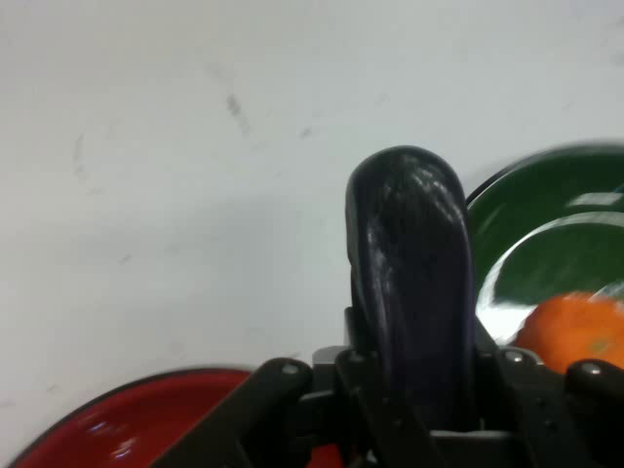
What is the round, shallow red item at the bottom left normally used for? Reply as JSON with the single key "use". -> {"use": "holding food"}
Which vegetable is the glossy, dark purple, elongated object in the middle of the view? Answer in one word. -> Eggplant
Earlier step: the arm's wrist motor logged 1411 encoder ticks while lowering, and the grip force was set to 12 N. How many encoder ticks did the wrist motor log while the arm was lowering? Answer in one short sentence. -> The wrist motor logged 1411 encoder ticks.
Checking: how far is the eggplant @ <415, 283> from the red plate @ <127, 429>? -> 21.5 cm
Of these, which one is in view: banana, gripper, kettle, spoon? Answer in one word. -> Gripper
